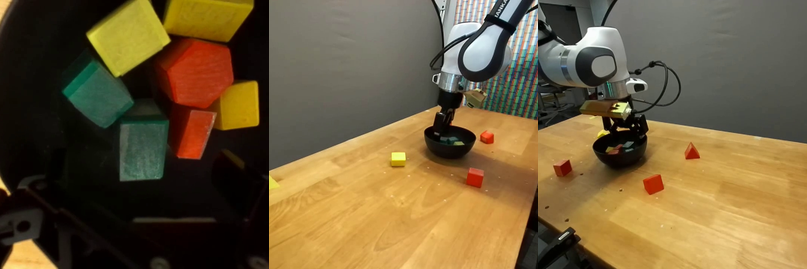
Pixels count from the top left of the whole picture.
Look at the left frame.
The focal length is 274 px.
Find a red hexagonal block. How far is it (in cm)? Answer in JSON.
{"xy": [199, 72], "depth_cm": 14.6}
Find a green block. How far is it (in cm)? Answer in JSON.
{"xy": [143, 151], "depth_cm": 15.6}
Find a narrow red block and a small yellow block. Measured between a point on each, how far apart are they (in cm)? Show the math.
Narrow red block: pixel (195, 135), depth: about 16.0 cm
Small yellow block: pixel (237, 105), depth: about 15.9 cm
Offset in the image plane: about 3.0 cm
Depth offset = 16.0 - 15.9 = 0.1 cm
Straight-line distance = sqrt(offset in the image plane^2 + depth offset^2) = sqrt(3.0^2 + 0.1^2) = 3.0 cm
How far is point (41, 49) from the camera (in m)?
0.148
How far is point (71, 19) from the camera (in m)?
0.152
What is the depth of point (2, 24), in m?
0.100
